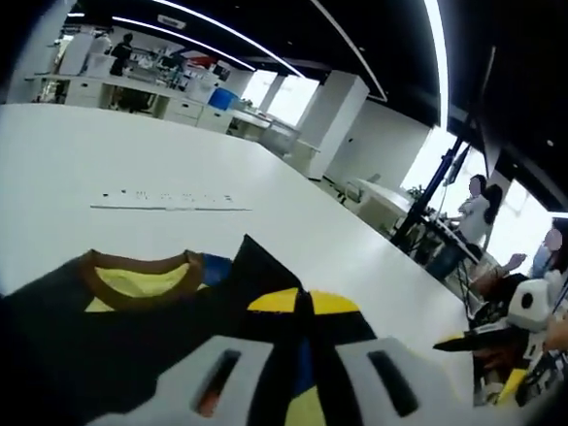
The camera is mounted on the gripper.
From the brown-edged collar seen at (137,273), how far is the spot at pixel (168,55)? Round it.
approx. 6.3 m
So how far away from us is the spot at pixel (319,108) in this picture? Round it.
approx. 4.2 m
Report the depth value at the spot at pixel (461,181). Round it.
approx. 3.2 m
How far does the spot at pixel (219,274) sit from the spot at pixel (319,108)? Round it.
approx. 4.7 m
how far the spot at pixel (461,181) from the spot at pixel (302,181)
Round it.
approx. 4.5 m
Quick one: depth of the spot at pixel (168,55)? Round it.
approx. 3.6 m
Can you tell how far the spot at pixel (242,34) is from the camera? Round it.
approx. 3.4 m
The spot at pixel (302,181) vs the brown-edged collar seen at (137,273): how much deeper into the scene is the first? Round it.
approx. 0.6 m
